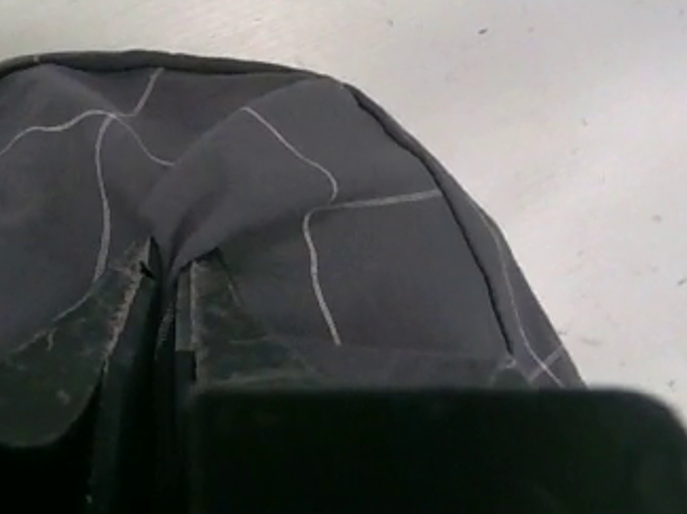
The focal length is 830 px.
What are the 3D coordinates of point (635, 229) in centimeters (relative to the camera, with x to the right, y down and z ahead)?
(15.5, -1.7, 47.7)

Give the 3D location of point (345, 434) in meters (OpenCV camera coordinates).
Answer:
(0.000, 0.007, 0.035)

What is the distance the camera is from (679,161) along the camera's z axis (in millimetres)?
486

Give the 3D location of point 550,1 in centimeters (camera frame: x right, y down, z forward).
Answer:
(11.1, -13.9, 45.8)

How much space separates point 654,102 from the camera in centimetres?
48.0

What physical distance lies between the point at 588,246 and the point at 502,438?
44.9 cm

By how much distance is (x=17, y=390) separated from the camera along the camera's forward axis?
78 mm

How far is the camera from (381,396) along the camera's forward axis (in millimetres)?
36

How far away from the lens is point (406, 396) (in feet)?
0.120

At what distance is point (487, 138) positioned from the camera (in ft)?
1.466

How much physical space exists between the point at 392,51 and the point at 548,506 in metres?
0.410

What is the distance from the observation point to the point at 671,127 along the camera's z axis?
1.588 feet

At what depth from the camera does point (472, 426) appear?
0.119ft

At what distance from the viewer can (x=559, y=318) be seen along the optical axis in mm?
464
